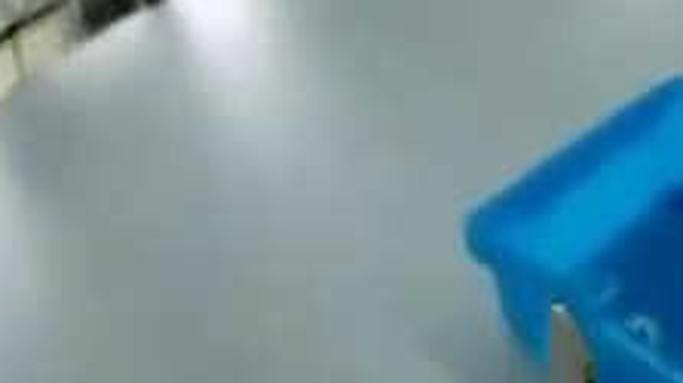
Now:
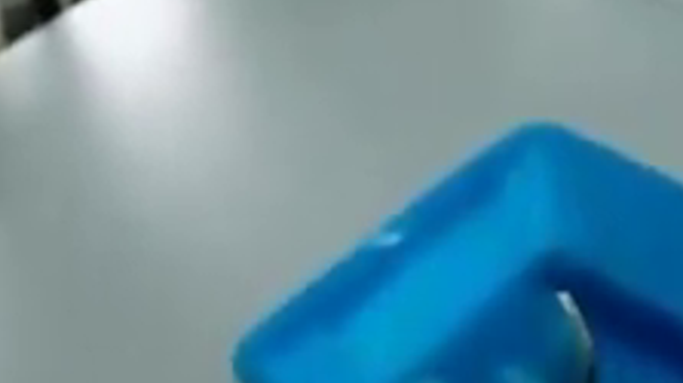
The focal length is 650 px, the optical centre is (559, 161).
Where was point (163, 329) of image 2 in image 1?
[332, 251]
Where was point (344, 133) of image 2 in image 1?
[488, 96]
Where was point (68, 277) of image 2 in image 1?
[224, 212]
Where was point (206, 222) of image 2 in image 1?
[365, 165]
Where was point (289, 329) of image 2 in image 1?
[493, 225]
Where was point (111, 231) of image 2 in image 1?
[266, 173]
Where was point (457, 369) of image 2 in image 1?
[613, 277]
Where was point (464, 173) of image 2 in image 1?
[628, 113]
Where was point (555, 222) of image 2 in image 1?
out of view
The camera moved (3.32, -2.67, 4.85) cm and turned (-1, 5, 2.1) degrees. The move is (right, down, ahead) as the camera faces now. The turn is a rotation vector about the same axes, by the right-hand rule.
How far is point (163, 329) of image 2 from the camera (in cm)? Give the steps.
In image 1: (332, 251)
Lens distortion: too large to triangulate
Estimated depth ≈ 21.5 cm
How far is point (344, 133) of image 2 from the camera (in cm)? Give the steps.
In image 1: (488, 96)
Lens distortion: too large to triangulate
Estimated depth ≈ 30.6 cm
